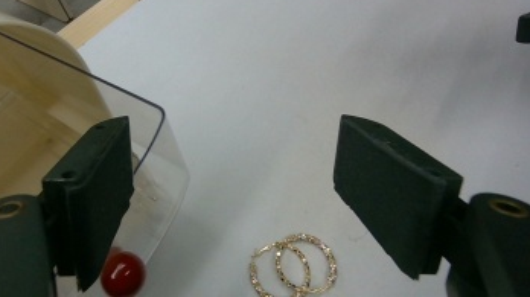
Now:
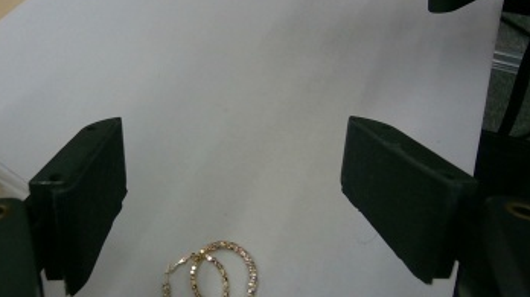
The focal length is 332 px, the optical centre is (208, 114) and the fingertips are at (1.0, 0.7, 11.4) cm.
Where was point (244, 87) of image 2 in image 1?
[321, 102]
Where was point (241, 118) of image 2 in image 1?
[319, 128]
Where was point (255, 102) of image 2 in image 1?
[331, 116]
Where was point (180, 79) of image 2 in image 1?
[261, 92]
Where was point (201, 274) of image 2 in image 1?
[285, 260]
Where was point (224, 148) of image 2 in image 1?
[304, 154]
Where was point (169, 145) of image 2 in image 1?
[253, 148]
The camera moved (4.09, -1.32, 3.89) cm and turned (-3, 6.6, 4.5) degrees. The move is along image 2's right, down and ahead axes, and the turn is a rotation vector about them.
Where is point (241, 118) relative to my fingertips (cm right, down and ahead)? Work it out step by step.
Same point in image 1: (319, 128)
Lens distortion: small
Without the rotation = (319, 128) rotated by (3, -6.6, -4.5) degrees = (278, 103)
Shift in x = 278 - 241 = 37 px
Pixels from centre = 278 - 208 = 70 px
Depth = (focal length * move right - pixels from centre * move ahead) / shift = (332 * 4.09 - 70 * 3.89) / 37 = (1357.88 - 272.3) / 37 = 1085.58 / 37 = 29.3 cm
Right of the camera = (x - centre x) * depth / focal length = (241 - 208) * 29.3 / 332 = 2.9 cm
Down from the camera = (y - centre y) * depth / focal length = (118 - 114) * 29.3 / 332 = 0.4 cm
From the fingertips = (right, down, depth) - fingertips = (2.9, 0.4, 29.3) - (1.0, 0.7, 11.4) = (1.9, -0.3, 17.9) cm
Is that point where the fingertips would close? no
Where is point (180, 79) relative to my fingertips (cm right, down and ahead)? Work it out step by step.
Same point in image 1: (261, 92)
Lens distortion: small
Without the rotation = (261, 92) rotated by (3, -6.6, -4.5) degrees = (220, 72)
Shift in x = 220 - 180 = 40 px
Pixels from centre = 220 - 208 = 12 px
Depth = (focal length * move right - pixels from centre * move ahead) / shift = (332 * 4.09 - 12 * 3.89) / 40 = (1357.88 - 46.68) / 40 = 1311.2 / 40 = 32.8 cm
Right of the camera = (x - centre x) * depth / focal length = (180 - 208) * 32.8 / 332 = -2.8 cm
Down from the camera = (y - centre y) * depth / focal length = (79 - 114) * 32.8 / 332 = -3.5 cm
From the fingertips = (right, down, depth) - fingertips = (-2.8, -3.5, 32.8) - (1.0, 0.7, 11.4) = (-3.8, -4.2, 21.4) cm
Is that point where the fingertips would close? no
